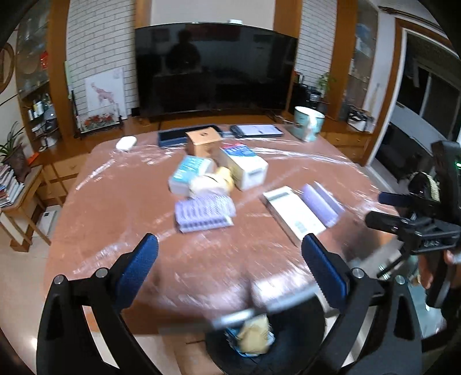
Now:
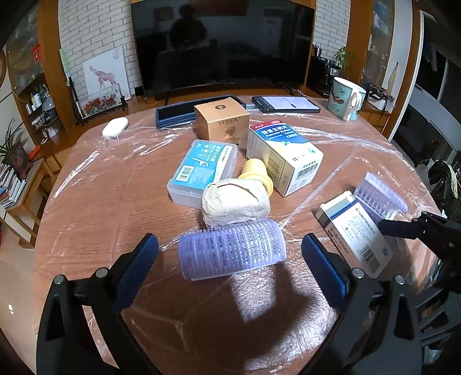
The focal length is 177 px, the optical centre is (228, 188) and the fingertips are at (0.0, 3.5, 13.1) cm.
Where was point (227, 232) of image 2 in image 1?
[201, 199]
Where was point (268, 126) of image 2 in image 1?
[233, 148]
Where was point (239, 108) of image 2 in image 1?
[216, 135]
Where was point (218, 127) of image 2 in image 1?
[201, 147]
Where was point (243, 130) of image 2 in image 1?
[218, 150]
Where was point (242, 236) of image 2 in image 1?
[210, 200]
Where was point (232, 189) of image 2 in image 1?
[206, 178]
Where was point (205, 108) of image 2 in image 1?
[193, 134]
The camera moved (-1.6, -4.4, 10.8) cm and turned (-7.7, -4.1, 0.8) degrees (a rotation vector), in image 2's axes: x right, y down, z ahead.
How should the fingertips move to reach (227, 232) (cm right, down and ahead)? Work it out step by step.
In image 1: (201, 199)
Lens distortion: small
Corrected for the turn = (201, 199) rotated by (7.7, 4.1, -0.8) degrees = (214, 175)
Shift in y = 175 - 232 = -57 px
Pixels from centre = 175 - 188 = -13 px
Depth = (focal length × move down - pixels from centre × move ahead) / shift = (177 × (-4.4) - (-13) × 10.8) / (-57) = (-778.8 - (-140.4)) / (-57) = -638.4 / (-57) = 11.2 cm
Right of the camera = (x - centre x) × depth / focal length = (227 - 228) × 11.2 / 177 = -0.1 cm
Down from the camera = (y - centre y) × depth / focal length = (232 - 188) × 11.2 / 177 = 2.8 cm
Offset = (right, down, depth) - fingertips = (-0.1, 2.8, 11.2) - (0.0, 3.5, 13.1) = (-0.1, -0.7, -1.9) cm
Between the fingers? maybe
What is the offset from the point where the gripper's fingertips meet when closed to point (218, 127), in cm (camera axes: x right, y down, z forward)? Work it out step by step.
In image 1: (201, 147)
Lens distortion: small
Corrected for the turn = (201, 147) rotated by (7.7, 4.1, -0.8) degrees = (212, 122)
Shift in x = 212 - 218 = -6 px, too small to triangulate
Estimated depth ≈ 20.7 cm
Right of the camera ≈ -1.3 cm
Down from the camera ≈ -7.5 cm
Offset = (right, down, depth) - fingertips = (-1.3, -7.5, 20.7) - (0.0, 3.5, 13.1) = (-1.3, -11.0, 7.6) cm
Between the fingers? no
